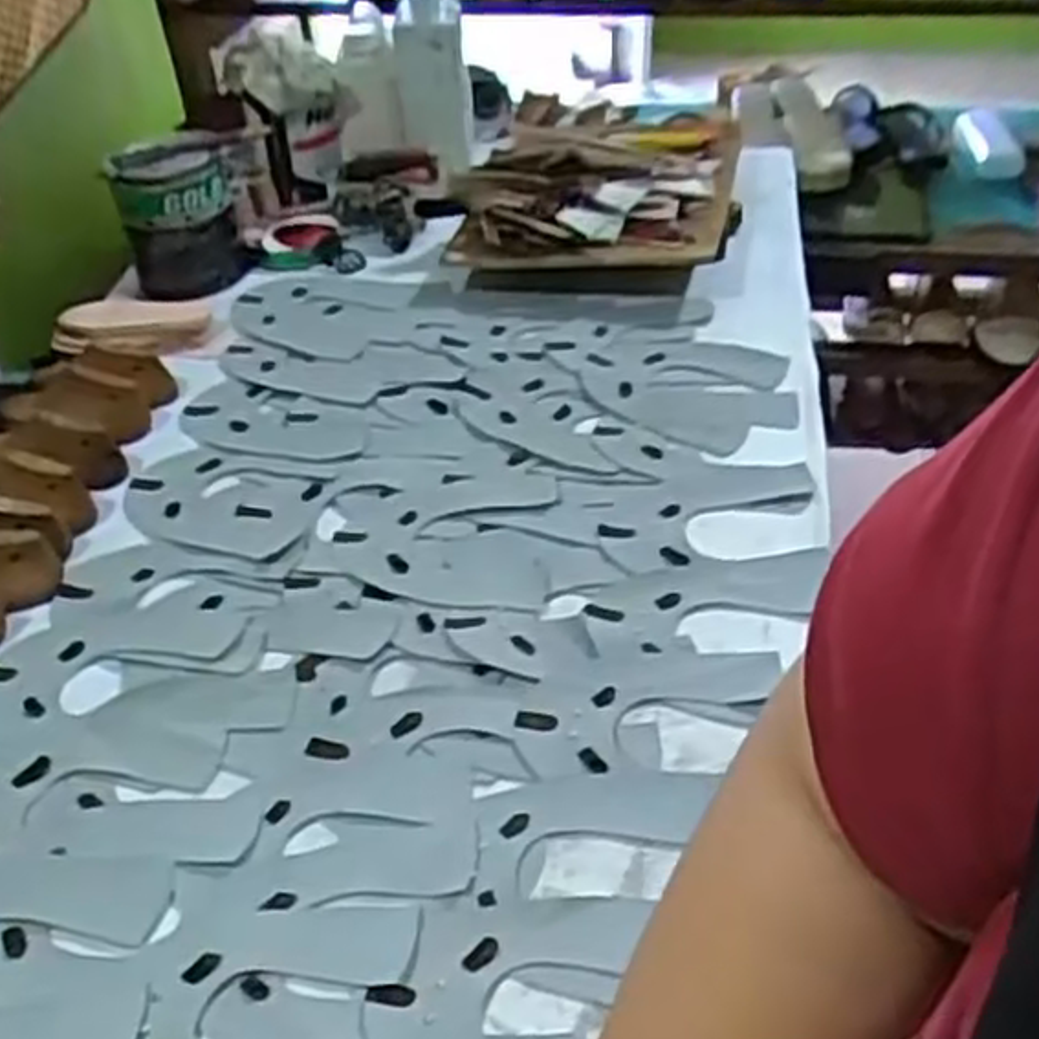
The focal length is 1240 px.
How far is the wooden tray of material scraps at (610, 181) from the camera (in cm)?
128.4
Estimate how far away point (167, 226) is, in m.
1.150
